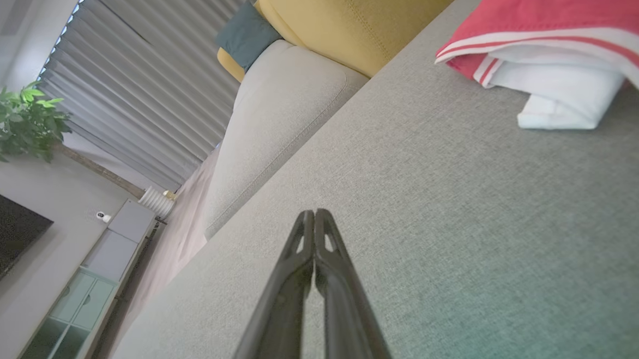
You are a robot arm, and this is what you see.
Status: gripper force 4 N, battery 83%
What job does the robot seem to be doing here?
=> It seems to be handling or tidying the cloth on the sofa, though the gripper isn't holding it yet.
Please compute the straight-line distance between the point at (374, 87) and the point at pixel (557, 39). Report lengths in cm. Roughly is fine. Just the number.
=> 22
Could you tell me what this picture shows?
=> A tilted view of a living room shows a gripper over a grey sofa with a red and white folded cloth on it, a yellow backrest, vertical blinds, a leafy plant and a low cabinet.
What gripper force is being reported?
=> 4 N
At what distance from the camera does the point at (586, 269) appear, in cm? Roughly is fine. Just the number.
=> 10
